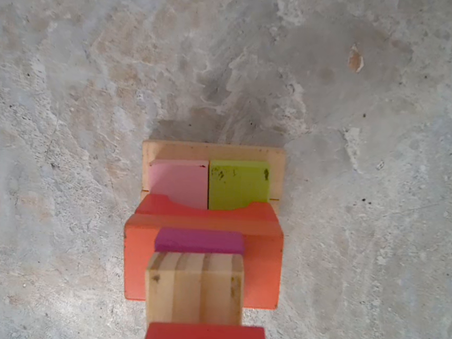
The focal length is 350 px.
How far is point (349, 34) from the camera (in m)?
0.182
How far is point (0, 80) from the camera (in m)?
0.196
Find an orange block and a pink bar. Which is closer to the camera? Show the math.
Orange block: pixel (251, 221), depth ≈ 14.6 cm
Pink bar: pixel (174, 240), depth ≈ 12.0 cm
Depths: 12.0 < 14.6
Closer: pink bar
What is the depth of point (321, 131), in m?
0.194
